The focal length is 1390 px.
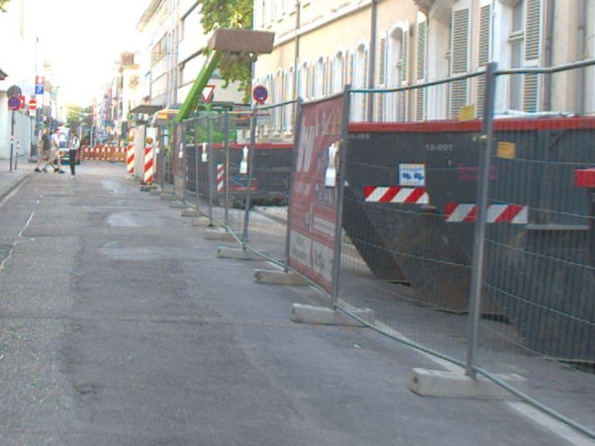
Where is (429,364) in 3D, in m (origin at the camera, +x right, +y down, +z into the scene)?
(0.93, 0.96, 10.30)

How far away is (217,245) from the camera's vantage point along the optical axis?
865 inches

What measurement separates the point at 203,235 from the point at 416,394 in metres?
15.3

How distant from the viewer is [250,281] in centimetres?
1618

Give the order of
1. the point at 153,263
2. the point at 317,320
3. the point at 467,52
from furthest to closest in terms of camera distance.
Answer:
the point at 467,52 → the point at 153,263 → the point at 317,320

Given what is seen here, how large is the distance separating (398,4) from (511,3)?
25.4 ft

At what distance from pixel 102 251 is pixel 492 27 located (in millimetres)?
8348

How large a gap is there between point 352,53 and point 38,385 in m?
29.0

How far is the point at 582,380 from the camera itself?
10.2m

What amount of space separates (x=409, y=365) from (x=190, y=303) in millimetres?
3536

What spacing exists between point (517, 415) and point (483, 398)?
0.58 metres

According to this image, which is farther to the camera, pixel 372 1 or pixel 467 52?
pixel 372 1

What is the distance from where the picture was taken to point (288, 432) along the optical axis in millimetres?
7421

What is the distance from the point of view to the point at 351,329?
12.1 meters

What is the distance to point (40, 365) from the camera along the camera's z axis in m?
9.43

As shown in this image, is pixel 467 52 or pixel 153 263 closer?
pixel 153 263

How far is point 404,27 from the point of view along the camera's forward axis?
3098 cm

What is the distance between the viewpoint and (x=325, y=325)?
12324 mm

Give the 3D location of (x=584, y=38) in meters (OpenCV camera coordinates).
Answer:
(4.07, -2.54, 20.53)

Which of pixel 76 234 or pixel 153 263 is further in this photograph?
pixel 76 234

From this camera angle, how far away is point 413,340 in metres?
11.7

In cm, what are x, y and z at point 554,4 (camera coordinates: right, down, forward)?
(383, -314, 2143)

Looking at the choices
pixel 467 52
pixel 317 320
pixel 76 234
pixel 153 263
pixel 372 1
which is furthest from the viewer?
pixel 372 1
